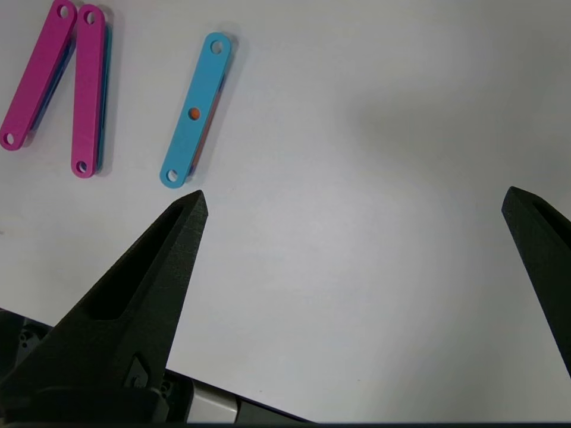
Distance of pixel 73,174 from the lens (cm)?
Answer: Around 34.4 cm.
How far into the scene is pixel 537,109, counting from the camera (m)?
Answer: Around 0.250 m.
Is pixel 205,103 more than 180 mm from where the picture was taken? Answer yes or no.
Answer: Yes.
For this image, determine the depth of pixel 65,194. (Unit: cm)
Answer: Around 35.0 cm.
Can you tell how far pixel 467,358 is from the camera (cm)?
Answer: Around 28.9 cm.
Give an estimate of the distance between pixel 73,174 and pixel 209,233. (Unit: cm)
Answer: Around 12.8 cm.
